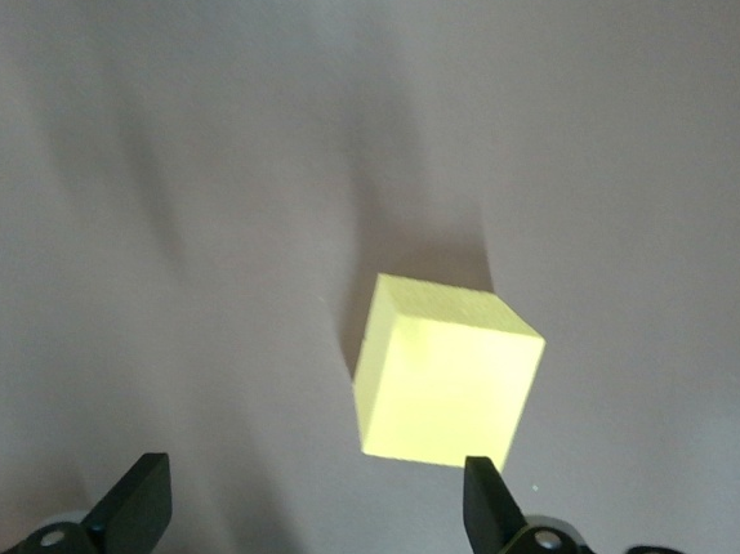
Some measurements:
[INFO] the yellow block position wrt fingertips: Right 50 mm, up 34 mm, forward 34 mm.
